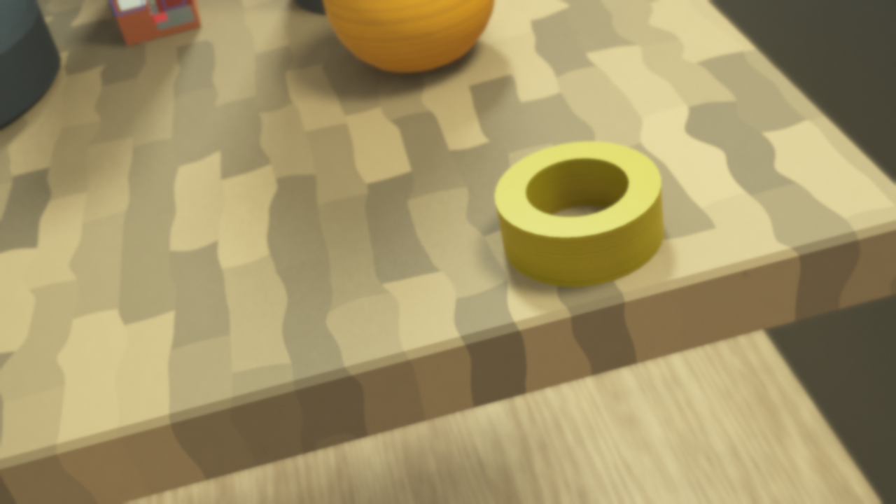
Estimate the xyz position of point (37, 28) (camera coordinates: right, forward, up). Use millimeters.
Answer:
(-186, 491, 101)

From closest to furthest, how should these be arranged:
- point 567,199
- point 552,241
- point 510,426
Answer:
point 552,241 → point 567,199 → point 510,426

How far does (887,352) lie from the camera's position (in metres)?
1.018

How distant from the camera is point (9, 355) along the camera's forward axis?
1.142ft

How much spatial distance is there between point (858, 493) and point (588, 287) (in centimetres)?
93.5

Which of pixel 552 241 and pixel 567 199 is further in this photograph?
pixel 567 199

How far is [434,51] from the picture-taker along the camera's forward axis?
0.427 metres

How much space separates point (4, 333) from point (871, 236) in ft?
0.908

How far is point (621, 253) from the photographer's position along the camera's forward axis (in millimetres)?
321

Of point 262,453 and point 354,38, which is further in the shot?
point 354,38

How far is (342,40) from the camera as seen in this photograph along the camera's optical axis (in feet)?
1.439

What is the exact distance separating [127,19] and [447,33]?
0.183 metres

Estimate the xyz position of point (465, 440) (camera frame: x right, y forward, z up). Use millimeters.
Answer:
(20, 1295, -225)

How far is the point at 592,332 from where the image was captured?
32.5 cm

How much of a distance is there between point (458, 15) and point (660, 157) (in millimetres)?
101

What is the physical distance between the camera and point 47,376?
0.336 meters

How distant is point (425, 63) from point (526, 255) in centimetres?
13.4

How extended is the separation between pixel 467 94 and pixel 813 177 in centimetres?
14.2

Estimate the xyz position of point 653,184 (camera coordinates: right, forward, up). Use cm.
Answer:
(6.2, 32.9, 2.0)

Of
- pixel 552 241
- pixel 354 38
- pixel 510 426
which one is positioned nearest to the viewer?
pixel 552 241

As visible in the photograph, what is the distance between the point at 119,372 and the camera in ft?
1.089

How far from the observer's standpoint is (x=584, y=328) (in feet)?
1.061

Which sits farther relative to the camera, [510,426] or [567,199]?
[510,426]
